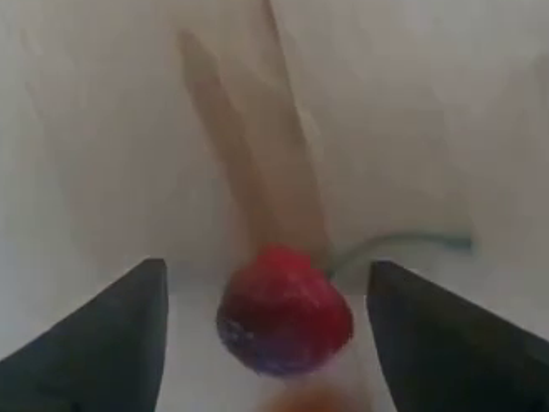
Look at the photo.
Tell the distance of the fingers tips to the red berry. 1.1 centimeters
